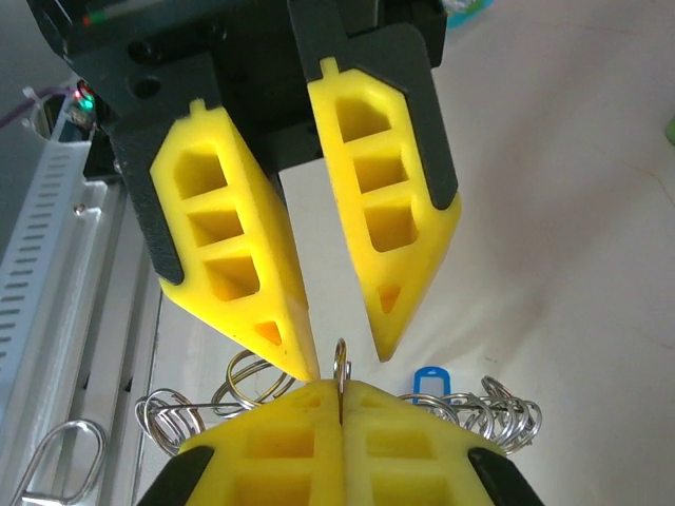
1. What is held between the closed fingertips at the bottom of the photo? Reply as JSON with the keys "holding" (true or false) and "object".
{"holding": true, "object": "thin metal loop or ring"}
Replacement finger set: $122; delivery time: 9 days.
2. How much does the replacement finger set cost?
$122
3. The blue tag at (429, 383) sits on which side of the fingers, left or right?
Right.
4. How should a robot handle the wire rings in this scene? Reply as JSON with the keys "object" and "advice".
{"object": "wire rings", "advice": "Grip one firmly and move slowly so the rings don't snag or tangle."}
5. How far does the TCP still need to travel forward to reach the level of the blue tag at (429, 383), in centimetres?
13.2 centimetres.
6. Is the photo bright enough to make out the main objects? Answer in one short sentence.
Yes, the scene is lit well enough to see the main objects clearly.
